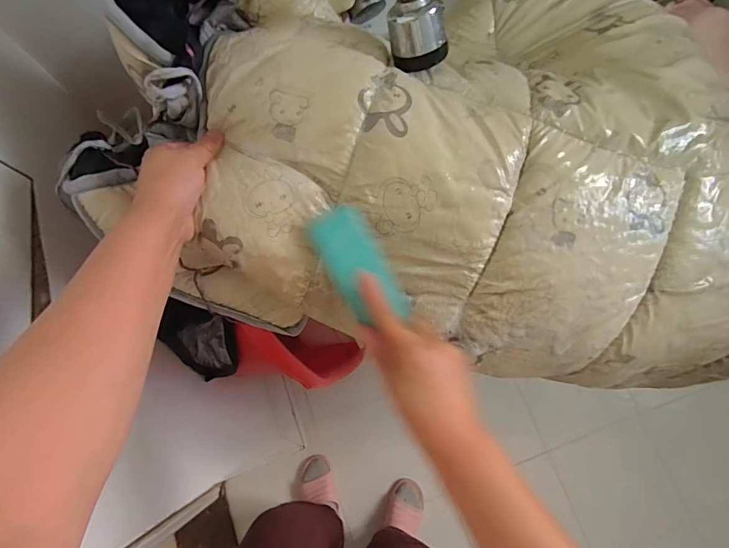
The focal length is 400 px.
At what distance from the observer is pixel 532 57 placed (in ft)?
1.627

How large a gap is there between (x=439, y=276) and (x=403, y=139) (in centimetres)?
12.5

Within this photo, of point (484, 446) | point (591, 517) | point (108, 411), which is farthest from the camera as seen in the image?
point (591, 517)

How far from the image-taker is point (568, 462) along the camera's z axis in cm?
109.7

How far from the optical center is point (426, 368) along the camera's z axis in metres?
0.324

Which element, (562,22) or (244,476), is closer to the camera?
(562,22)

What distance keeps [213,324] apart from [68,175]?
36.6cm

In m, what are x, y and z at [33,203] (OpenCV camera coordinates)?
(-0.375, -0.080, 0.455)

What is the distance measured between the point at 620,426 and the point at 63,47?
4.603ft

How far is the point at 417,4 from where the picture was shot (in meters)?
0.336

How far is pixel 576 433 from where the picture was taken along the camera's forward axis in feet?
3.547

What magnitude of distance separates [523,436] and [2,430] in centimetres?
112.7

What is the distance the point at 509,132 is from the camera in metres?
0.357

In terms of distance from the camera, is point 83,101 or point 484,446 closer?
point 484,446

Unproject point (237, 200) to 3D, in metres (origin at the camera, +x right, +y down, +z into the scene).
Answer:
(-0.108, -0.063, 0.341)

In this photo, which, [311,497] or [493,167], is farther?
[311,497]

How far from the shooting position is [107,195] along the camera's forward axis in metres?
0.368

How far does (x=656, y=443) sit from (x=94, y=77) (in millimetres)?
1631

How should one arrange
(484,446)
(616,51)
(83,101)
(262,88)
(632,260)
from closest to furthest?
(484,446), (262,88), (632,260), (616,51), (83,101)

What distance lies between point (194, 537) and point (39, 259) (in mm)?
945

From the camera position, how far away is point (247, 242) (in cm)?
34.1

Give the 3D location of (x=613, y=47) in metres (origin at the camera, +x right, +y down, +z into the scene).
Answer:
(0.283, -0.257, 0.456)

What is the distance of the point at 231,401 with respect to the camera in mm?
1039
